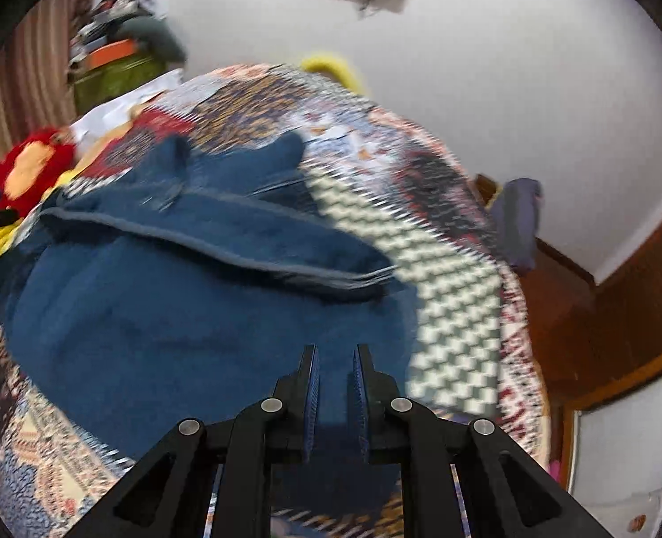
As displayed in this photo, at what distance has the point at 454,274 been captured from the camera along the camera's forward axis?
285 millimetres

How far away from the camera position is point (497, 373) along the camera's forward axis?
217mm

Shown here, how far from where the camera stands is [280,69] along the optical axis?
48.7 cm

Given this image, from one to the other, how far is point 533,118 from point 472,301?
1238 mm

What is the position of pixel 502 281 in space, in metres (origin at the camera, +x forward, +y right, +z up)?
(0.301, 0.219, -0.014)

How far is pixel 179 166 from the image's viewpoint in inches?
9.47

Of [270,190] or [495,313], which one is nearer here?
[270,190]

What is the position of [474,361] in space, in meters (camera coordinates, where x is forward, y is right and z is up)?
(0.226, 0.138, -0.088)

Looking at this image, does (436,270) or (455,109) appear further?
(455,109)

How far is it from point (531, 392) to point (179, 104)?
2.331ft

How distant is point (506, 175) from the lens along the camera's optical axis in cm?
114.4

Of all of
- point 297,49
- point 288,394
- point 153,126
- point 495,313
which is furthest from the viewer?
point 297,49

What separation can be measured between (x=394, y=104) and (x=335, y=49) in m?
0.390

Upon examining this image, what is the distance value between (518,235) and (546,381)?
68.0cm

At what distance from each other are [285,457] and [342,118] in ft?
1.705

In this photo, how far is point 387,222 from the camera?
11.98 inches

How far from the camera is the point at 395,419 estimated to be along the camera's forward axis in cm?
6.8

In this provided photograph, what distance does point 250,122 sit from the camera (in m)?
0.400

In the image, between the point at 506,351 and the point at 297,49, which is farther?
the point at 297,49

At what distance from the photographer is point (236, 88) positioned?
0.442 m

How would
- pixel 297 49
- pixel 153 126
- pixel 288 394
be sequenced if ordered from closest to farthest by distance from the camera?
pixel 288 394 → pixel 153 126 → pixel 297 49

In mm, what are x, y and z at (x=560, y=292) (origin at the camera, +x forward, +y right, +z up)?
(1203, 1376, -122)

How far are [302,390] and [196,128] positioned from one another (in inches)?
19.04
